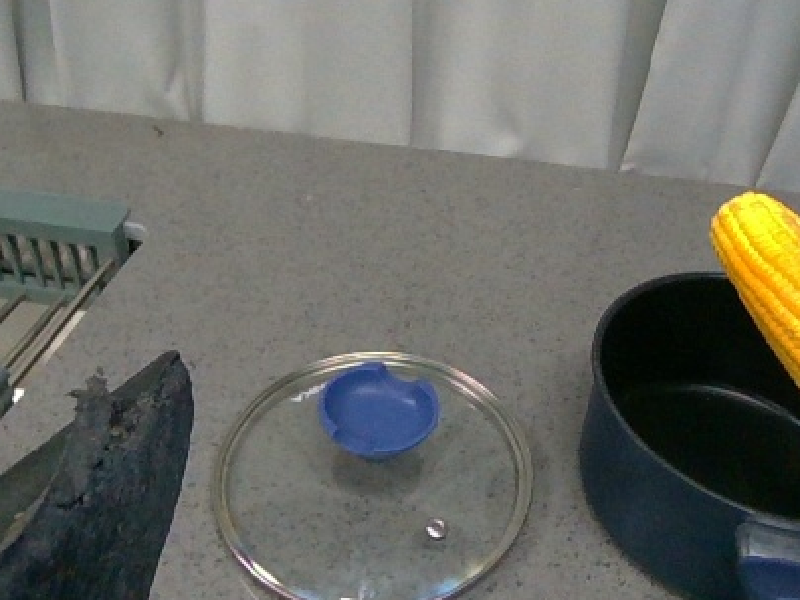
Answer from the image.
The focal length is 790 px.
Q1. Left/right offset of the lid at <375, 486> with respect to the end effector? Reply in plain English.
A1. The sideways correction needed to align the end effector with the lid at <375, 486> is 0.045 metres to the left.

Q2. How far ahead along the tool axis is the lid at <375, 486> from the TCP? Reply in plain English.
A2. The remaining forward travel before the fingers are even with the lid at <375, 486> is 0.216 metres.

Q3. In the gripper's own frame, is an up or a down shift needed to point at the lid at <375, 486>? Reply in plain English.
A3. In the gripper frame, the vertical direction toward the lid at <375, 486> is down.

